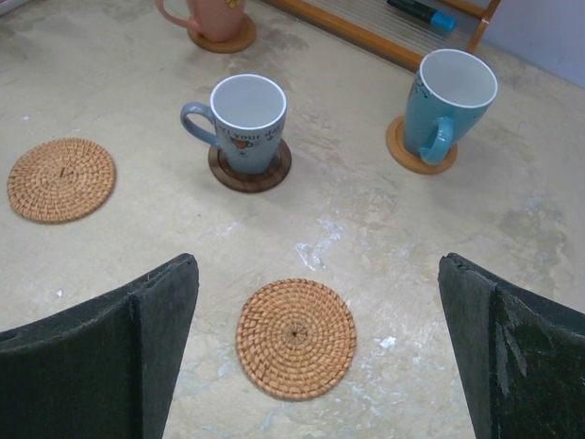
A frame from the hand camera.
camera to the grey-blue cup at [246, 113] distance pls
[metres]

0.400 metres, roughly.

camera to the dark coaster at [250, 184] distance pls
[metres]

0.431 metres, roughly.

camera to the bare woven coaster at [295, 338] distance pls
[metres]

0.364 metres, roughly.

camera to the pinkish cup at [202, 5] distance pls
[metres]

0.472 metres, roughly.

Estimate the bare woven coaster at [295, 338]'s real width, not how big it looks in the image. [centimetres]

About 10.6 centimetres.

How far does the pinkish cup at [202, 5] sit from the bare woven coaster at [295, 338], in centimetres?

Looks like 38.8 centimetres.

